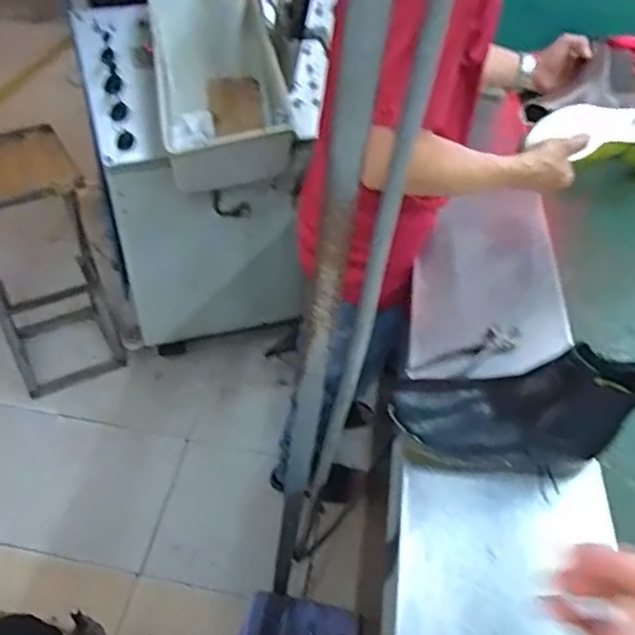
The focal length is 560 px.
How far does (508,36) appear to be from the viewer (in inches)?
69.81

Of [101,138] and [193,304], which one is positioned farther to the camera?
[193,304]

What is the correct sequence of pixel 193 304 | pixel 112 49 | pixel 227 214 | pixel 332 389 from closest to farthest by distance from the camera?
pixel 332 389 → pixel 112 49 → pixel 227 214 → pixel 193 304

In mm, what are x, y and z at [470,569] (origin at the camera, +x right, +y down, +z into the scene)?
(165, 275, 602)

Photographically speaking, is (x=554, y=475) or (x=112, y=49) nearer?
(x=554, y=475)

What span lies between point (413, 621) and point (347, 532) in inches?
35.04

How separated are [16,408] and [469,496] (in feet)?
4.71

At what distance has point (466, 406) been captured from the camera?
2.252 feet

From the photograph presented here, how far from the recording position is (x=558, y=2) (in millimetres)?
1686

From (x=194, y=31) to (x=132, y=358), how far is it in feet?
3.09

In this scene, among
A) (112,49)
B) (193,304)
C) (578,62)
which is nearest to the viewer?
(578,62)

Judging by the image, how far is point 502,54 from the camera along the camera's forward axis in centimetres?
110.3

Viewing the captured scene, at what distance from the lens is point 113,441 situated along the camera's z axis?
1.57 meters

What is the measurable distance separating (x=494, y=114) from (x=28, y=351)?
1.48 meters

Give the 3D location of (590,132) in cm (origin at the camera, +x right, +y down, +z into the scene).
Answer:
(39.5, -26.5, 89.4)

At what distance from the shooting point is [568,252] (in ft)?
3.62

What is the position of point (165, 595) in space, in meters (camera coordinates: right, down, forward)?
(-0.365, 0.669, 1.264)

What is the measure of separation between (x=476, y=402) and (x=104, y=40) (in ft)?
3.67

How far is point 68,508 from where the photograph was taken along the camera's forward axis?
1422 mm

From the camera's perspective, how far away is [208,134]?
1241mm

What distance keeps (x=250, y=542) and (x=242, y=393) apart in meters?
0.46

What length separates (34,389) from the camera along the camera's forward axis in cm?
166.7

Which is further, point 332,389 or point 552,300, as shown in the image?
point 552,300
